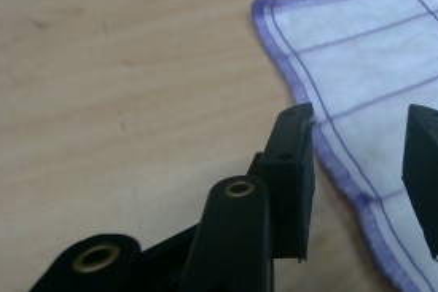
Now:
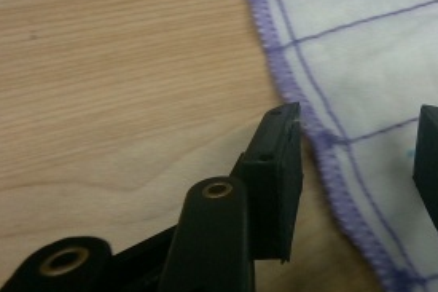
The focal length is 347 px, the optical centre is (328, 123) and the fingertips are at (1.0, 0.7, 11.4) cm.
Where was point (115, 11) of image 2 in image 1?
[183, 100]
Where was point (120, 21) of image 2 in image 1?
[188, 108]
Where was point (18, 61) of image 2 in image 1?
[112, 146]
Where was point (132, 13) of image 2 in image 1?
[197, 101]
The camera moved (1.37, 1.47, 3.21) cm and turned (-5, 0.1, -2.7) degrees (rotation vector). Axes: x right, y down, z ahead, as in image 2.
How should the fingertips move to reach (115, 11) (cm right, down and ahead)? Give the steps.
Same point in image 1: (183, 100)
Lens distortion: small
With the camera's turn undone = (183, 100) rotated by (5, -0.1, 2.7) degrees = (183, 62)
Parallax in x = 183 − 115 = 68 px
Pixels from centre = 183 − 328 = -145 px
Depth = (focal length × move right − pixels from centre × move ahead) ÷ parallax = (347 × 1.37 − (-145) × 3.21) ÷ 68 = (475.39 − (-465.45)) ÷ 68 = 940.84 ÷ 68 = 13.8 cm
Right of the camera = (x − centre x) × depth ÷ focal length = (115 − 328) × 13.8 ÷ 347 = -8.5 cm
Down from the camera = (y − centre y) × depth ÷ focal length = (11 − 123) × 13.8 ÷ 347 = -4.5 cm
From the fingertips = (right, down, depth) − fingertips = (-8.5, -4.5, 13.8) − (1.0, 0.7, 11.4) = (-9.5, -5.2, 2.4) cm
Is that point where the fingertips would close? no
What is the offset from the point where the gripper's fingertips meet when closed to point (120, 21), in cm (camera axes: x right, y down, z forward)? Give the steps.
Same point in image 1: (188, 108)
Lens distortion: small
With the camera's turn undone = (188, 108) rotated by (5, -0.1, 2.7) degrees = (188, 71)
Parallax in x = 188 − 120 = 68 px
Pixels from centre = 188 − 328 = -140 px
Depth = (focal length × move right − pixels from centre × move ahead) ÷ parallax = (347 × 1.37 − (-140) × 3.21) ÷ 68 = (475.39 − (-449.4)) ÷ 68 = 924.79 ÷ 68 = 13.6 cm
Right of the camera = (x − centre x) × depth ÷ focal length = (120 − 328) × 13.6 ÷ 347 = -8.2 cm
Down from the camera = (y − centre y) × depth ÷ focal length = (21 − 123) × 13.6 ÷ 347 = -4.0 cm
From the fingertips = (right, down, depth) − fingertips = (-8.2, -4.0, 13.6) − (1.0, 0.7, 11.4) = (-9.2, -4.7, 2.2) cm
Is that point where the fingertips would close? no
